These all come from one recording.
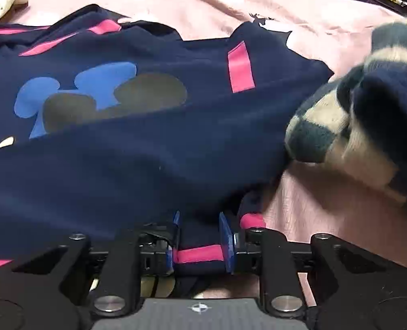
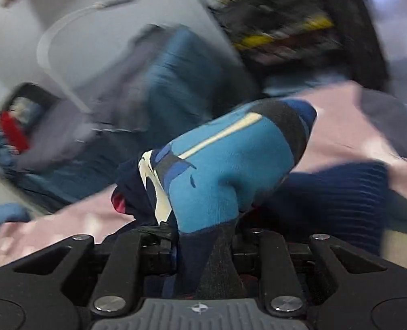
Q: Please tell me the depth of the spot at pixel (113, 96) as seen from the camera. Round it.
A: About 112 centimeters.
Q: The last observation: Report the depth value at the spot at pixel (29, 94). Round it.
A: 207 centimeters.
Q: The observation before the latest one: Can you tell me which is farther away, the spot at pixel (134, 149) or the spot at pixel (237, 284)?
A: The spot at pixel (134, 149) sits farther back.
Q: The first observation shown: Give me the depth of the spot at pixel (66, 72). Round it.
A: 28 centimeters from the camera.
